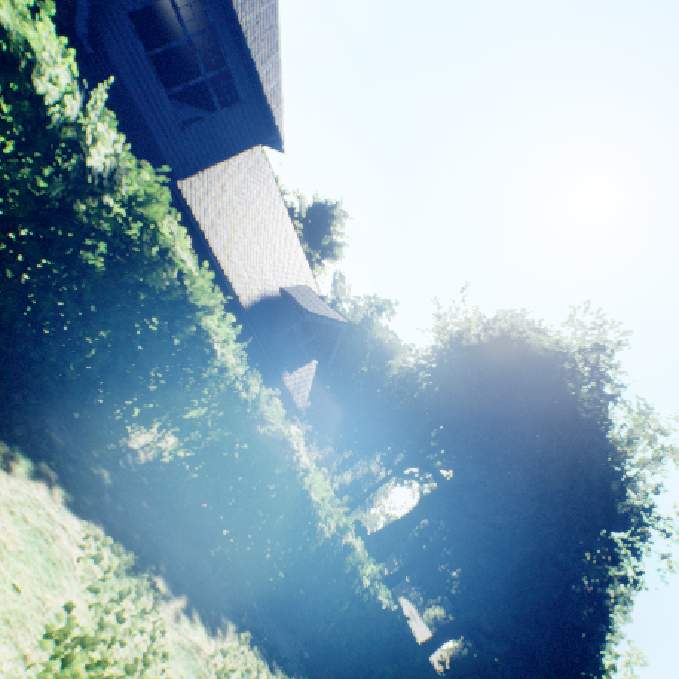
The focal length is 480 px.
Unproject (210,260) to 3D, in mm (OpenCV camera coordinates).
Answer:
(-4224, -2528, 16216)

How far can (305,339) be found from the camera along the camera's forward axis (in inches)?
775

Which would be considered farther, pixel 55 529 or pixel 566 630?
pixel 566 630

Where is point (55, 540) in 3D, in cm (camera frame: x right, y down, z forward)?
(-237, 170, 401)

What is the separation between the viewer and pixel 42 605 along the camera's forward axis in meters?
3.33

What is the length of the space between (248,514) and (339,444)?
228 feet

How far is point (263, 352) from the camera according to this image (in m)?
18.2

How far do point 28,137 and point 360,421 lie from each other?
49.8 metres

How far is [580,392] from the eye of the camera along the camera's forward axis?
36.5m

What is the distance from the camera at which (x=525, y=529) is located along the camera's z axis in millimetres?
44658

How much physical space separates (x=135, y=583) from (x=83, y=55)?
42.2 feet

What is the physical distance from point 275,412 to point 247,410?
65 centimetres

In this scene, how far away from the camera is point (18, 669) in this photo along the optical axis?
9.23 feet

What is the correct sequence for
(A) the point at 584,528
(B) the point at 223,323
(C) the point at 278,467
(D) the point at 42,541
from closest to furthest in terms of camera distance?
(D) the point at 42,541, (B) the point at 223,323, (C) the point at 278,467, (A) the point at 584,528

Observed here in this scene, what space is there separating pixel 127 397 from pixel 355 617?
30.7 ft

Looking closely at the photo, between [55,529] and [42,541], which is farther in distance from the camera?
[55,529]

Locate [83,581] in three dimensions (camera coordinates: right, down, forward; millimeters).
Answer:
(-2202, 2113, 4103)

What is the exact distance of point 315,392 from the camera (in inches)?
2727

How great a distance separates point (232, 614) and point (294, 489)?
83.9 inches

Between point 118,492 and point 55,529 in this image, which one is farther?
point 118,492

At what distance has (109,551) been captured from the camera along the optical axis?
4811 mm

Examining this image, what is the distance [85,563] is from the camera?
14.0 ft

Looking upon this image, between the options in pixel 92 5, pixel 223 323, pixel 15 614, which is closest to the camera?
pixel 15 614
